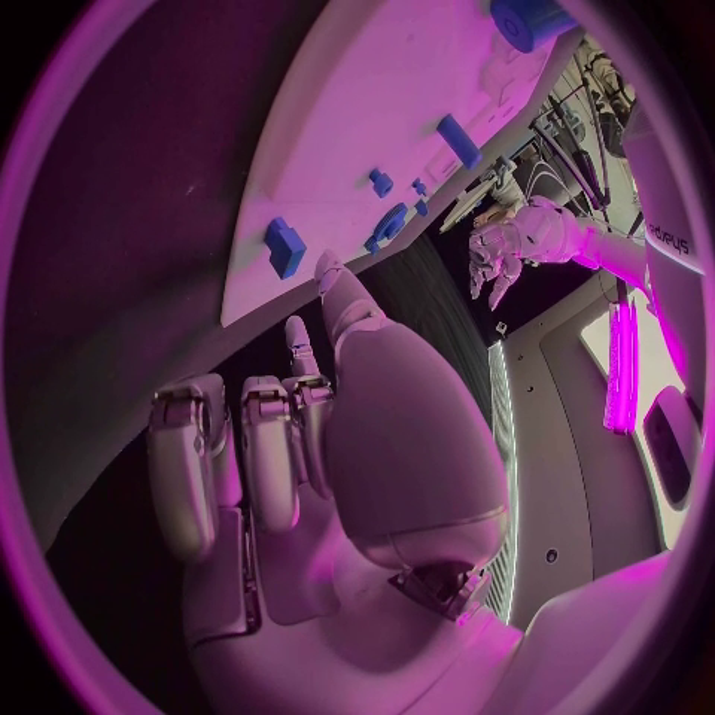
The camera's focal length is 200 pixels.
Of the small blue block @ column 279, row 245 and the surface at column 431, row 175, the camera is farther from the surface at column 431, row 175.
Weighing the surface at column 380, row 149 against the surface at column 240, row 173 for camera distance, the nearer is the surface at column 240, row 173.
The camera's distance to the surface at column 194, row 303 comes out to 11 cm.
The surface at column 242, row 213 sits 9 cm from the camera.
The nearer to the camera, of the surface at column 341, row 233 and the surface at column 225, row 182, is the surface at column 225, row 182.
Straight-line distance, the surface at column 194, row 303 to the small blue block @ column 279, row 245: 7 cm.
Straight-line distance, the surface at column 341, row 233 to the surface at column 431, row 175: 15 cm.
